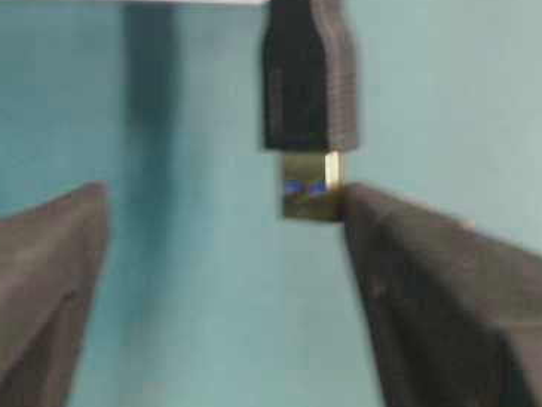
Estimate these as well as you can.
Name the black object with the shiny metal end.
A USB plug

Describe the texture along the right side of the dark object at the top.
It has fine ridges running along its side.

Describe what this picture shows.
A black USB plug with a gold-coloured metal end points down over a pale blue-green surface, with blurry grey-brown gripper fingers on either side.

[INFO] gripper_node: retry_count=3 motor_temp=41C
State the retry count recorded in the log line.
The retry count is 3.

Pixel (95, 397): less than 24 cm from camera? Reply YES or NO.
YES.

